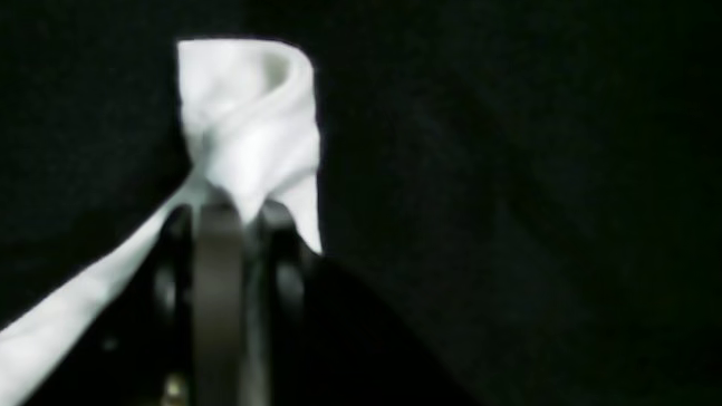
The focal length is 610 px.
* **3D dist the surface at x=450, y=75 to the surface at x=667, y=38:** 1.7 in
* **3D dist the surface at x=472, y=26 to the surface at x=432, y=147:** 0.9 in
* **3D dist the surface at x=580, y=206 to the surface at x=1, y=214:** 4.4 in
* **lens-to-surface at x=432, y=147 distance:** 4.8 in
* **the surface at x=1, y=214 depth from viewpoint:** 4.1 in
* **the surface at x=375, y=139 distance from viewpoint:** 4.7 in
